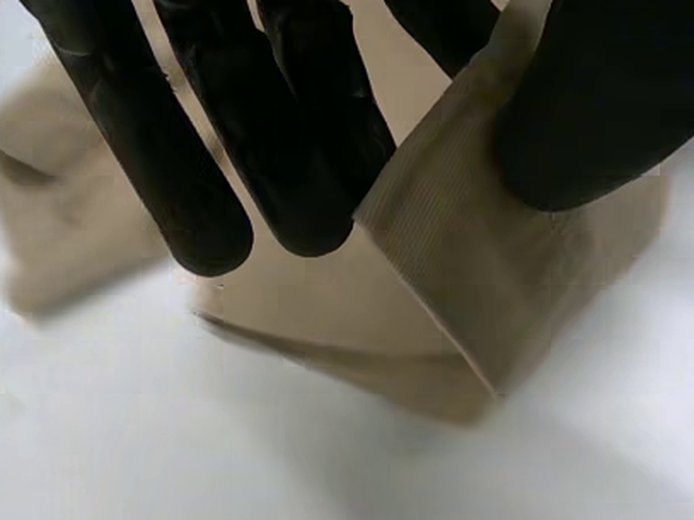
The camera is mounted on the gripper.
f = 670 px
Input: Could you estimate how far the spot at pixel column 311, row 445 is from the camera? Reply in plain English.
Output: The spot at pixel column 311, row 445 has a depth from the camera of 262 mm.
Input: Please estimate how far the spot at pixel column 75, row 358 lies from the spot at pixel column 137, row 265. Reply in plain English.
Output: The segment joining the spot at pixel column 75, row 358 and the spot at pixel column 137, row 265 has a length of 55 mm.
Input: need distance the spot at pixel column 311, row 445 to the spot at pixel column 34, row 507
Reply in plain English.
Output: The segment joining the spot at pixel column 311, row 445 and the spot at pixel column 34, row 507 has a length of 131 mm.
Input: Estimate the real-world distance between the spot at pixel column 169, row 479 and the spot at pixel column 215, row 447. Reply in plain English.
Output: From the spot at pixel column 169, row 479 to the spot at pixel column 215, row 447 it is 23 mm.
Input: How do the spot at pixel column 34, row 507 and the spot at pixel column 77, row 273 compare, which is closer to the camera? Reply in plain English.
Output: Comparing how far the spot at pixel column 34, row 507 and the spot at pixel column 77, row 273 are from the camera, the nearer is the spot at pixel column 34, row 507.
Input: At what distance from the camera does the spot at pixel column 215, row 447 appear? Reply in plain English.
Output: The distance from the camera to the spot at pixel column 215, row 447 is 278 mm.
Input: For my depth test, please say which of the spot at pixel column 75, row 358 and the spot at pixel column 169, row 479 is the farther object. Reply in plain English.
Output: Between the spot at pixel column 75, row 358 and the spot at pixel column 169, row 479, the greater distance from the camera belongs to the spot at pixel column 75, row 358.
